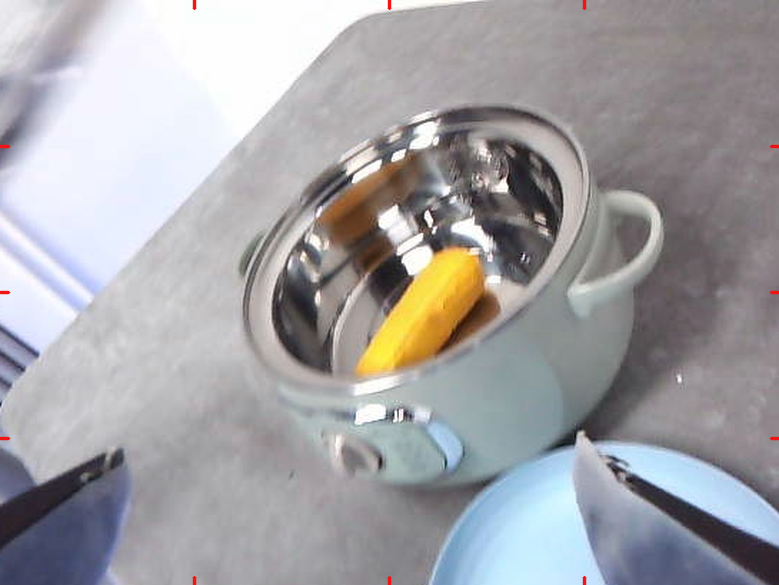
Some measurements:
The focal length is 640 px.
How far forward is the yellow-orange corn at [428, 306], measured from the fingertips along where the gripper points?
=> 28.9 centimeters
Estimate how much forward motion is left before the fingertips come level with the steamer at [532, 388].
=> 21.2 centimeters
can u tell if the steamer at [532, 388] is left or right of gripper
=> right
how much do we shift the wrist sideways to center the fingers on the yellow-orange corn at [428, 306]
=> 4.7 centimeters to the right
